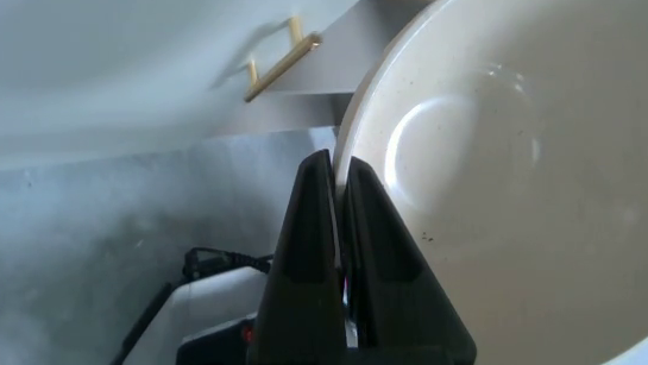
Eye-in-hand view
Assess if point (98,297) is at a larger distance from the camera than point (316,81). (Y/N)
Y
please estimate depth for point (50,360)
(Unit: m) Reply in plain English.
The camera is separated from point (50,360) by 0.737m.
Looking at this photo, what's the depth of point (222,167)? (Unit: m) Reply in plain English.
The estimated depth of point (222,167) from the camera is 0.964m.
